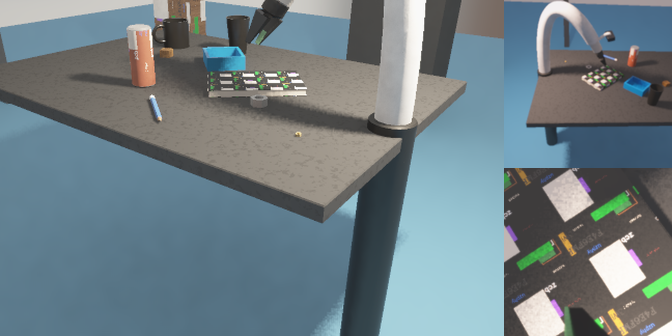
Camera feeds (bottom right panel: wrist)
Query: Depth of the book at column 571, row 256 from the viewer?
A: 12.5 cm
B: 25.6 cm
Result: B
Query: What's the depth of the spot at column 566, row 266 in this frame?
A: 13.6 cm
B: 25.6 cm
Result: B
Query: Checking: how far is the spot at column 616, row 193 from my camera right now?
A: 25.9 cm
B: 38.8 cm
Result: A
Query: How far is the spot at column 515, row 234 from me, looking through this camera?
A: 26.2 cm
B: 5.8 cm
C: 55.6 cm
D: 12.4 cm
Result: A
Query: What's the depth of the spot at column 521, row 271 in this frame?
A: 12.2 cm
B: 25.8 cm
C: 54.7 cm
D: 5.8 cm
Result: B
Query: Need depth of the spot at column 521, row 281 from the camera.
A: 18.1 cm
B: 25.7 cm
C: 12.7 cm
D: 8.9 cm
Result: B
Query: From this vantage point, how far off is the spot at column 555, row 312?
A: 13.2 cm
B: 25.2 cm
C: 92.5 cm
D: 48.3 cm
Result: B
